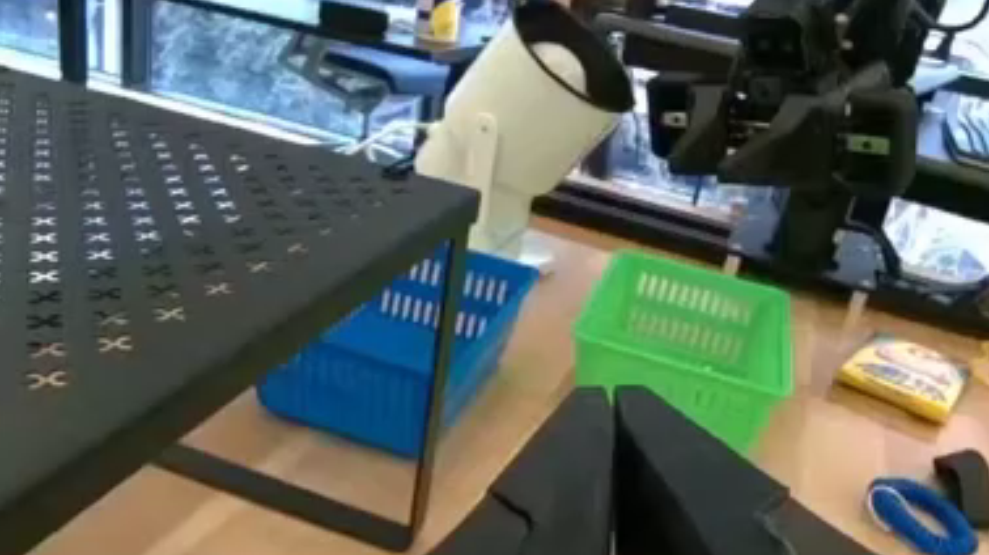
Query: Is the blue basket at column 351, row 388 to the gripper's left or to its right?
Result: Left
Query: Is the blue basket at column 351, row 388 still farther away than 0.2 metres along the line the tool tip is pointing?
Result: Yes
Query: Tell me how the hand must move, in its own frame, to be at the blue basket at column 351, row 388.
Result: Left: 0.091 metres, down: 0.127 metres and forward: 0.254 metres
